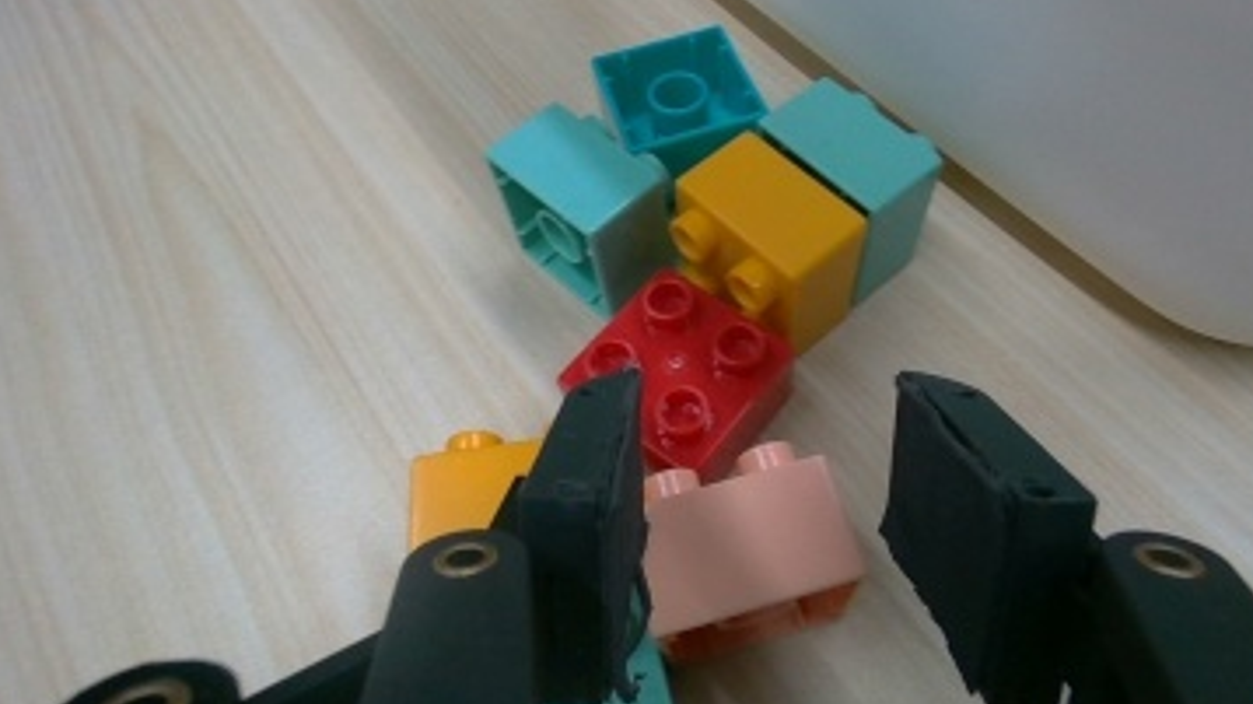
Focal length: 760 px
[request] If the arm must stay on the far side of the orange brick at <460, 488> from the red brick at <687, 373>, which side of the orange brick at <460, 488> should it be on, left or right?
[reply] left
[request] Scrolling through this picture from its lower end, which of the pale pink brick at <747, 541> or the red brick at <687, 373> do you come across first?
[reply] the pale pink brick
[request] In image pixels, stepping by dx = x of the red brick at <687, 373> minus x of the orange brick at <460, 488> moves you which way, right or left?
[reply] right
